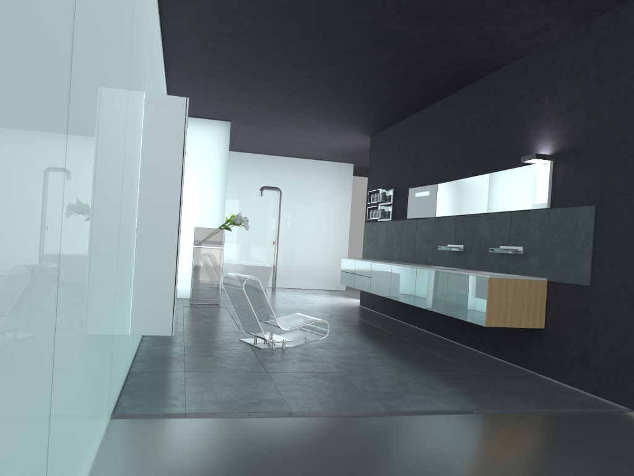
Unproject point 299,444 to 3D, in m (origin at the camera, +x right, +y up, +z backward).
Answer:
(-0.11, -1.27, -3.58)

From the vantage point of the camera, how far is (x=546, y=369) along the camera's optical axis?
6037 millimetres

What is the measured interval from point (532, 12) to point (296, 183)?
10658 millimetres

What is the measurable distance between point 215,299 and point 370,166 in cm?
448

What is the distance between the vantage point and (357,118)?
10.6 m

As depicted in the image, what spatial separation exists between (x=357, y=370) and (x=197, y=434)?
2.43 metres

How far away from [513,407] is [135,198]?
372cm

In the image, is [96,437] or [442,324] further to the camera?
[442,324]

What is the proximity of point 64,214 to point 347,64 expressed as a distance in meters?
6.23

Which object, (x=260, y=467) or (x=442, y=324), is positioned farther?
(x=442, y=324)

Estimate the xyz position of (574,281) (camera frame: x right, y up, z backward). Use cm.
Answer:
(266, -32, -566)

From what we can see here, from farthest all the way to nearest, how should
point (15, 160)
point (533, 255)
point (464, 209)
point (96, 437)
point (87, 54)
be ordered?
point (464, 209) → point (533, 255) → point (96, 437) → point (87, 54) → point (15, 160)

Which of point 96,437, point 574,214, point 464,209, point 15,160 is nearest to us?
point 15,160

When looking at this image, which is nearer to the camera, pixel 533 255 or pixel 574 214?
pixel 574 214

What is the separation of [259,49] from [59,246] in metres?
5.88

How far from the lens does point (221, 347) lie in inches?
257

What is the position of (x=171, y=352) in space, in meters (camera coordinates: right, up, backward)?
(-1.61, -1.13, -6.05)

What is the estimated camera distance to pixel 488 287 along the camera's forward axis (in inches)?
233

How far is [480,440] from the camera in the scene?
12.7 ft

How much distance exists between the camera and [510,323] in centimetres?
599

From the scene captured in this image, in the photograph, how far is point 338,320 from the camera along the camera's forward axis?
9594mm

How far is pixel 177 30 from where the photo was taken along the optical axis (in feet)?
22.0

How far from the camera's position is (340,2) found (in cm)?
563
